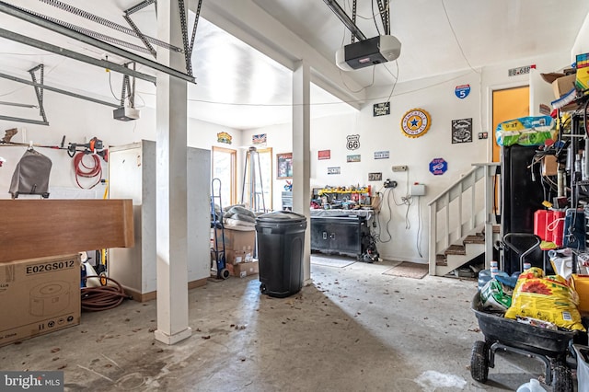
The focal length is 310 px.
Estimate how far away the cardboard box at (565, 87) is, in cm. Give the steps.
Edges: (552, 87), (575, 80)
True span ≈ 20.6 cm
Span in the image = √((575 - 552)² + (87 - 80)²) = 24 px
Distance = focal length × true span / span in the image = 310 × 20.6 / 24 = 266.1 cm
